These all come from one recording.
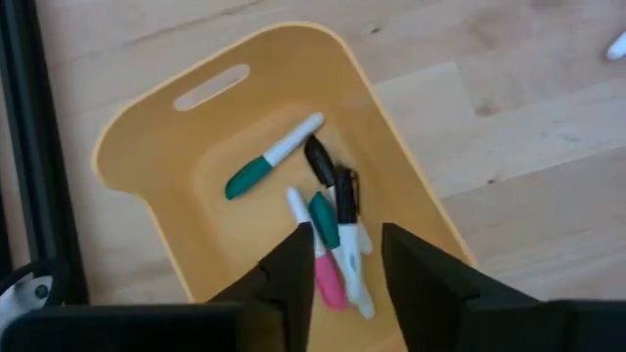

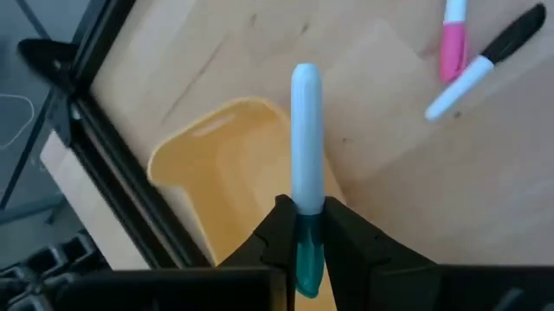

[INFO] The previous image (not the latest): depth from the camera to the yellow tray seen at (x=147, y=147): 18.1 centimeters
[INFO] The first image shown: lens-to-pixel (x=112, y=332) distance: 3.6 centimeters
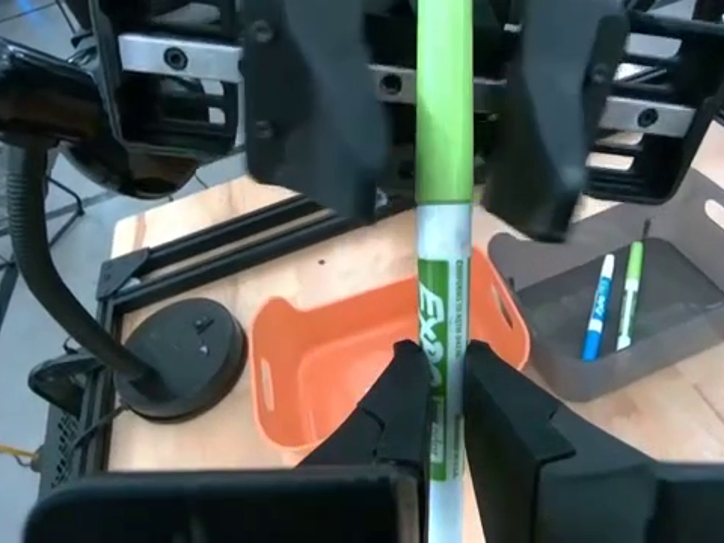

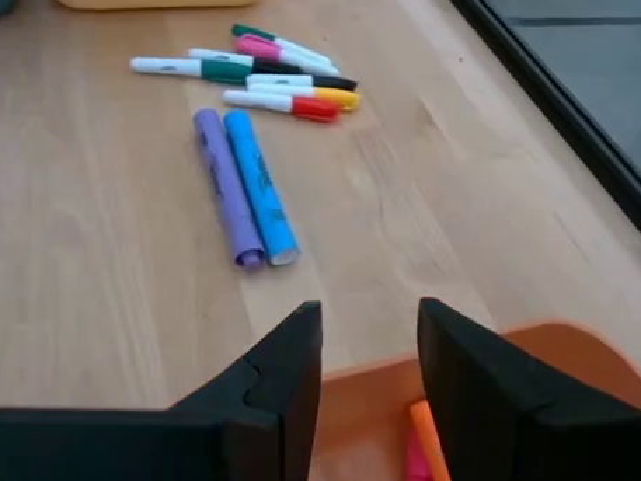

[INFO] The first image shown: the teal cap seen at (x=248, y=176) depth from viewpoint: 21.5 centimeters
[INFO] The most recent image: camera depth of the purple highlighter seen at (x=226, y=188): 27.4 centimeters
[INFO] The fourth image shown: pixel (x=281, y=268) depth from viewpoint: 27.0 centimeters
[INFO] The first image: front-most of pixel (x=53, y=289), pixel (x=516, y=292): Pixel (x=516, y=292)
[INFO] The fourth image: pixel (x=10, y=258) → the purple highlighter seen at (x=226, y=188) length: 12.1 centimeters
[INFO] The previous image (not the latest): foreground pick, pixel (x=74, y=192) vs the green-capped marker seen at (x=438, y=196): The green-capped marker seen at (x=438, y=196)
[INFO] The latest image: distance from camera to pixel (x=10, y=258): 24.3 centimeters
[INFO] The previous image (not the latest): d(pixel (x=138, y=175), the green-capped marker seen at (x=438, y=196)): 37.4 centimeters
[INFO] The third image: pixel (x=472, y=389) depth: 8.5 centimeters
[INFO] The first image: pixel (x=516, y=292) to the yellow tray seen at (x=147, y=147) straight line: 18.5 centimeters
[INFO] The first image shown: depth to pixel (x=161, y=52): 24.3 centimeters
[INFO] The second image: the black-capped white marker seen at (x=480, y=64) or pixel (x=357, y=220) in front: Pixel (x=357, y=220)
